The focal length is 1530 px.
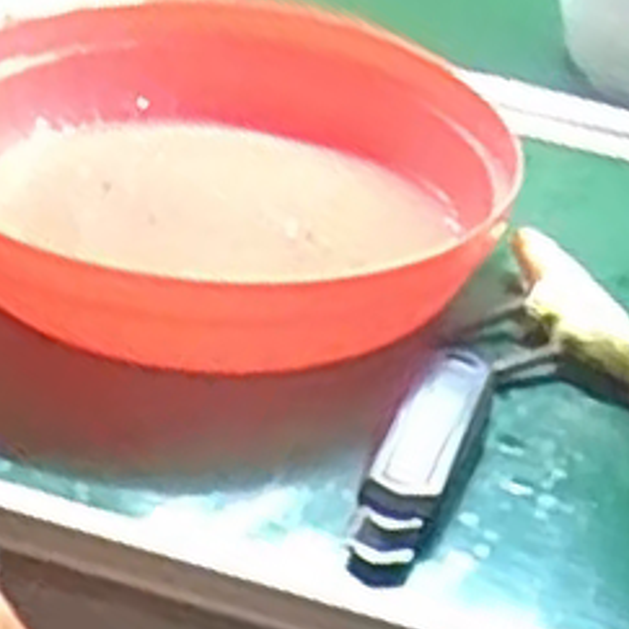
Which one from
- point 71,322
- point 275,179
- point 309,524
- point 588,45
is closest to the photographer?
point 309,524

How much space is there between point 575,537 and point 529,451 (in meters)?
0.037

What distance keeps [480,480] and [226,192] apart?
17.1 centimetres

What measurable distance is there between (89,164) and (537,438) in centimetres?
22.1

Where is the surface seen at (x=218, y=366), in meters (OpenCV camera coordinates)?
(-0.030, 0.017, 0.488)

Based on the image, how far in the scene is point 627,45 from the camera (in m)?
0.653

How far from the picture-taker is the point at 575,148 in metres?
0.642

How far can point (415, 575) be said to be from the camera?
17.13 inches

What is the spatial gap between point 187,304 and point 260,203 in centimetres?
11.3

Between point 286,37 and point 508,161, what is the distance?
108 millimetres

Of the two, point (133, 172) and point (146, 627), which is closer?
point (146, 627)

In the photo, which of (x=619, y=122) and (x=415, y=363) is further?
(x=619, y=122)

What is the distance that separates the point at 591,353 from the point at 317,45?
0.180 m

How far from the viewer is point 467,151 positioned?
1.894 ft

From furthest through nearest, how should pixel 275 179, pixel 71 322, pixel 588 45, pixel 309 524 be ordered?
pixel 588 45
pixel 275 179
pixel 71 322
pixel 309 524

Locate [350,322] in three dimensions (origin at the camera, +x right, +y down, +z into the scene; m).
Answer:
(0.011, 0.003, 0.479)

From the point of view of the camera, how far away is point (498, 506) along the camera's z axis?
1.515ft

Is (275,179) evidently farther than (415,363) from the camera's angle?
Yes

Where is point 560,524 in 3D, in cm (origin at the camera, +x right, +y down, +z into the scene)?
(7.5, 6.4, 46.0)

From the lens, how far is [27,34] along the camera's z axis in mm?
587

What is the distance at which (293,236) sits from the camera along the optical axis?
56.6cm

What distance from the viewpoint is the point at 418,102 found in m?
0.588

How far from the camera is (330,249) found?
1.841ft
